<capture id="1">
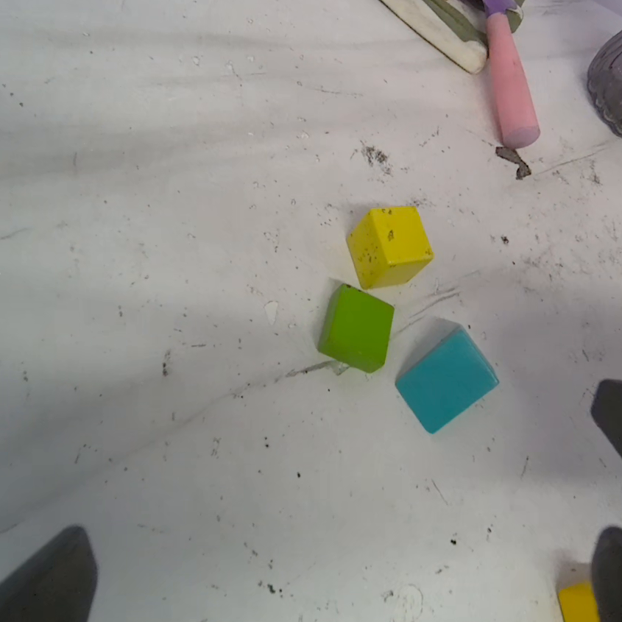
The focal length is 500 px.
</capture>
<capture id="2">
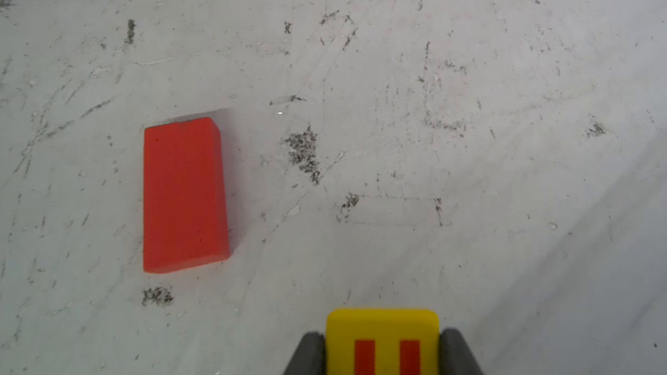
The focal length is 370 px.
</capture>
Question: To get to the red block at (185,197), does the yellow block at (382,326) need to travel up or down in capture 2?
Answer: Up.

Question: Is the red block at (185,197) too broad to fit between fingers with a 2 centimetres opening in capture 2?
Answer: Yep.

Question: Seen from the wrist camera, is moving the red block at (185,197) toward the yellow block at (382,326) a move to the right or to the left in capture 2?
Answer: Right.

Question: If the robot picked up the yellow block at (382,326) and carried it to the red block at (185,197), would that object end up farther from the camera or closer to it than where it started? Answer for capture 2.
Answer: Farther.

